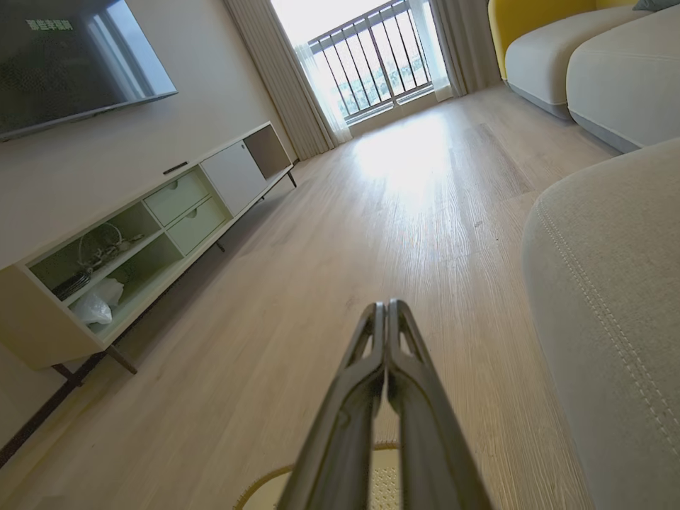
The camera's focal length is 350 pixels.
Judging by eye, the dark screen at column 44, row 56 is 1.60 metres from the camera.
The image puts the pale low cabinet at column 144, row 233 at a depth of 1.58 metres.
Looking through the camera, pixel column 346, row 150 is about 3.15 metres away.
The distance from the camera to pixel column 305, row 107 exceeds that to pixel column 261, row 149 by 1.04 metres.
Between the dark screen at column 44, row 56 and the pale low cabinet at column 144, row 233, the distance is 0.88 metres.
